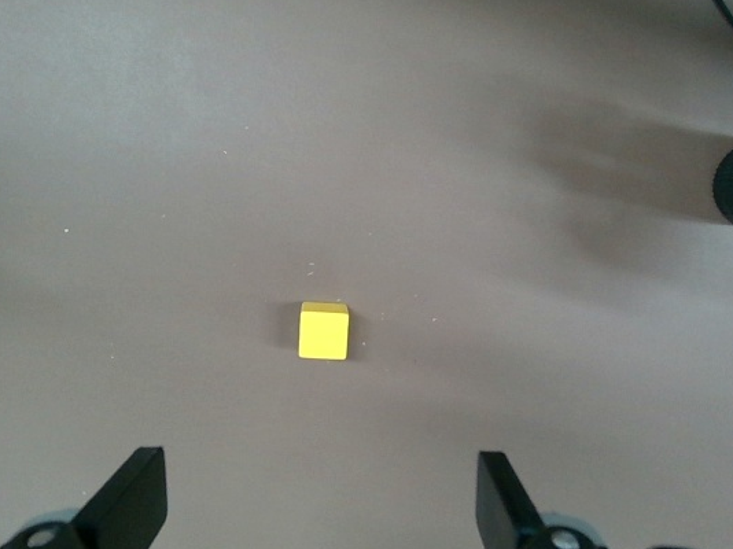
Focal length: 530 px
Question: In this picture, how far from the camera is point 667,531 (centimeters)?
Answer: 66.2

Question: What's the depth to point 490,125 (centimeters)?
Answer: 57.1

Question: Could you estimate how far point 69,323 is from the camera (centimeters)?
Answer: 58.0

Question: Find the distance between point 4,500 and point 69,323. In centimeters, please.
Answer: 23.0

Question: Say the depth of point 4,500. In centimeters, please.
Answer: 60.9

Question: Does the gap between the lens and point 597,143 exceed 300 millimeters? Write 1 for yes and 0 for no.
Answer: 1

